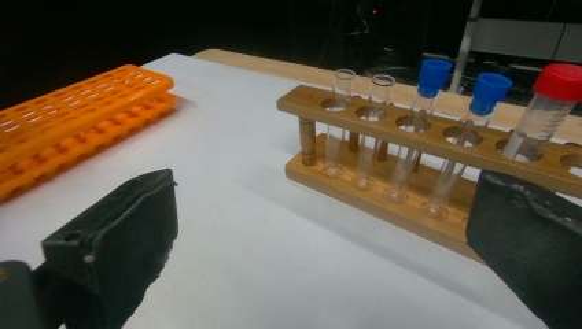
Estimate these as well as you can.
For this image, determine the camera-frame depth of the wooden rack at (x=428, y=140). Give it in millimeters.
184 millimeters

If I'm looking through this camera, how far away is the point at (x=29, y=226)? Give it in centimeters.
27.8 centimeters

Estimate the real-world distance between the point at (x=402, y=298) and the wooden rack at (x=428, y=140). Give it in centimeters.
10.4 centimeters

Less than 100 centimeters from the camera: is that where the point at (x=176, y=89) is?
Yes

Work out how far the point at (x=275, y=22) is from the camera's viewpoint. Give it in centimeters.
153.5 centimeters

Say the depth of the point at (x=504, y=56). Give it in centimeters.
173.5 centimeters

